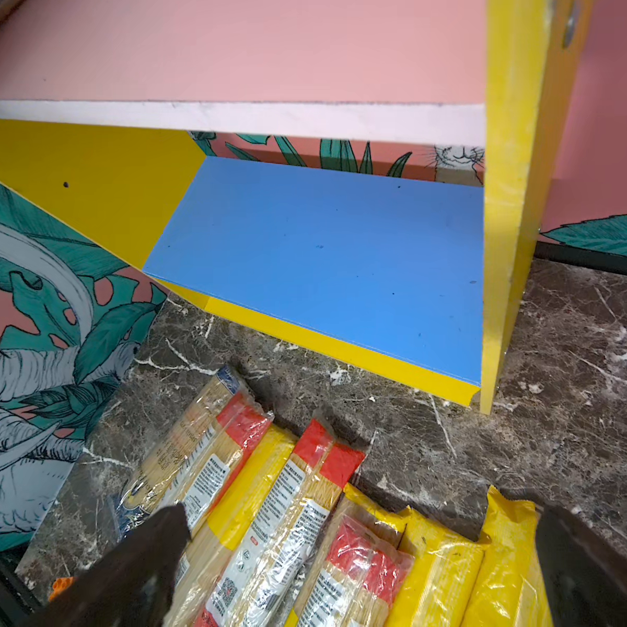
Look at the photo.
Q1. If the gripper were to line up with the white label at (212, 477), would it shift left or right?
A1. left

Q2. Euclidean distance, fingertips → the yellow packet at (508, 599) (millimeters)? Number only.
A2. 361

Q3. I need the approach-axis distance from the fingertips to the white label at (212, 477). In millimeters, please. Number only.
A3. 270

